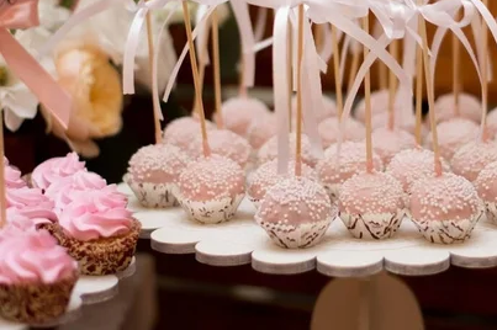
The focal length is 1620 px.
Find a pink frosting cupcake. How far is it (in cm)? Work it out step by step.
Pixel: (98, 230)
Edges: (78, 191), (119, 271)
Apparent span = √((119 - 78)² + (271 - 191)²) = 90 px
Real span ≈ 5.0 cm
Depth = focal length · real span / apparent span = 1620 · 5.0 / 90 = 90.0 cm
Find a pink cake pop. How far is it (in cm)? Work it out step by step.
Pixel: (296, 212)
Edges: (254, 219), (334, 207)
Apparent span = √((334 - 254)² + (219 - 207)²) = 81 px
Real span ≈ 4.6 cm
Depth = focal length · real span / apparent span = 1620 · 4.6 / 81 = 92.0 cm
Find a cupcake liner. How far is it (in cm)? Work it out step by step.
Pixel: (99, 250)
Edges: (42, 227), (133, 253)
Apparent span = √((133 - 42)² + (253 - 227)²) = 95 px
Real span ≈ 5.2 cm
Depth = focal length · real span / apparent span = 1620 · 5.2 / 95 = 88.7 cm
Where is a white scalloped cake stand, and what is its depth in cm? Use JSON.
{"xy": [349, 248], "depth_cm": 93.9}
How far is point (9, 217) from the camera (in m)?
0.89
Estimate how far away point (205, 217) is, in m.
0.97
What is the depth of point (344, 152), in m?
1.02
